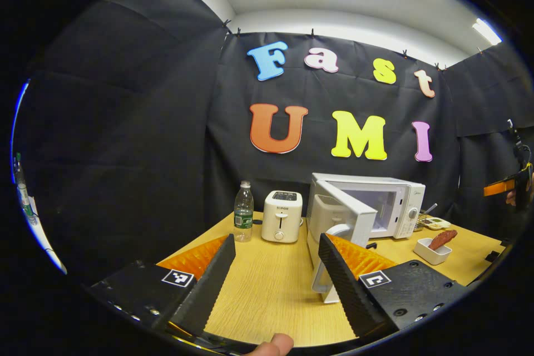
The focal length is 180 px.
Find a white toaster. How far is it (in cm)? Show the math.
Location: (283, 202)
Opposite edges: (263, 214), (301, 218)
Span in the image = √((301 - 263)² + (218 - 214)²) = 38 px
Real span ≈ 11.5 cm
Distance from the camera = focal length · real span / span in the image = 180 · 11.5 / 38 = 54.5 cm
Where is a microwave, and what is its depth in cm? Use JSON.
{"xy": [392, 195], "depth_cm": 51.1}
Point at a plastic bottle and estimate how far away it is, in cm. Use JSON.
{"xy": [243, 199], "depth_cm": 49.1}
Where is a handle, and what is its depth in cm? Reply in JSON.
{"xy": [340, 228], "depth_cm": 22.3}
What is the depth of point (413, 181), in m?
0.840
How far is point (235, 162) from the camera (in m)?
0.886
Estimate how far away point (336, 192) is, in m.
0.349
